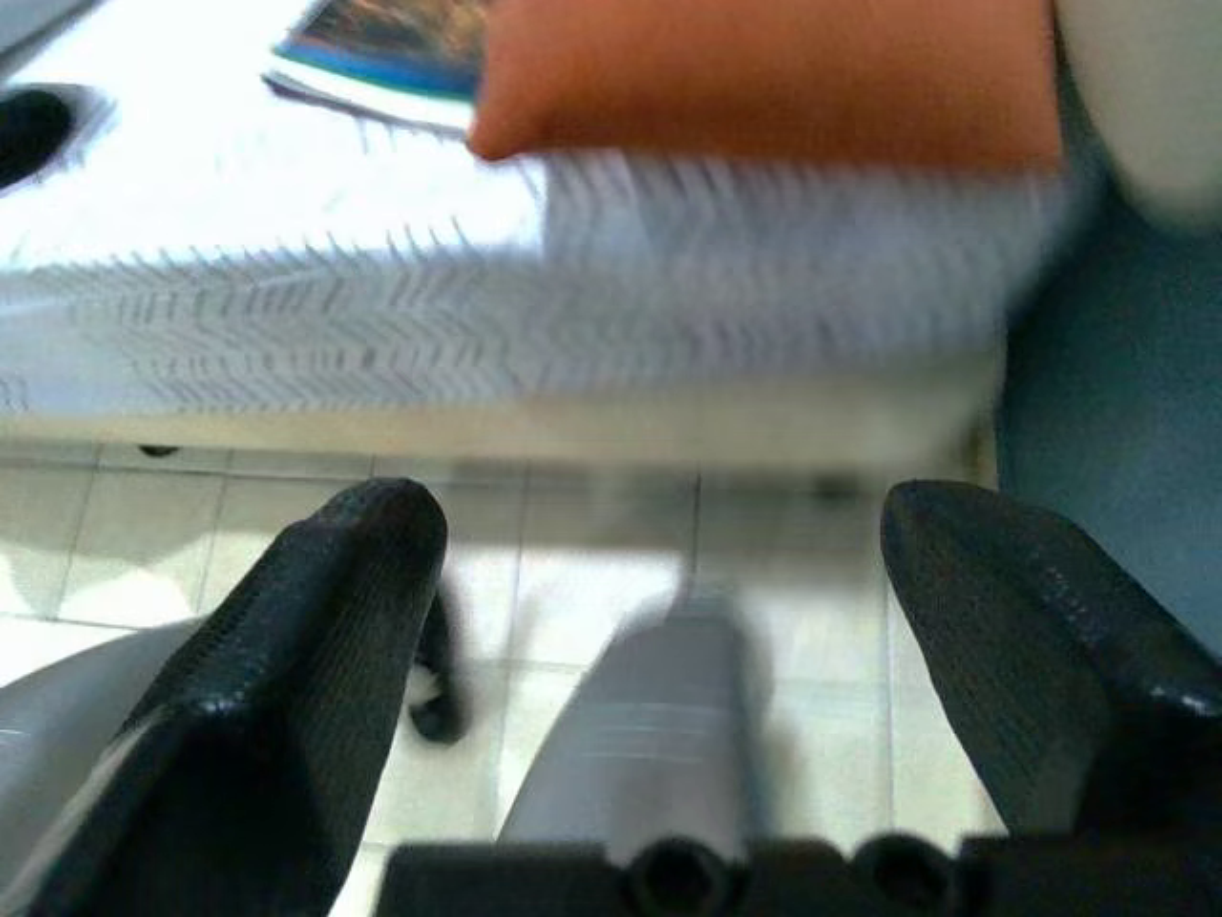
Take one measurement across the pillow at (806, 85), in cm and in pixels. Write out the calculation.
Physical size ≈ 22.5 cm
Endpoints: (484, 85), (1054, 85)
Size in the image = 1054 − 484 = 570 px
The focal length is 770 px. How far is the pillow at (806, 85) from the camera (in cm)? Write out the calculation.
Depth = focal length × physical size / size in the image = 770 × 22.5 / 570 = 30.4 cm
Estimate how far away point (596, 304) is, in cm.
43.4
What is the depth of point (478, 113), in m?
0.32
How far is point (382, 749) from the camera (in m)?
0.08
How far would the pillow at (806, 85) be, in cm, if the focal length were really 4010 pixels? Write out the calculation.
Depth = focal length × physical size / size in the image = 4010 × 22.5 / 570 = 158.3 cm
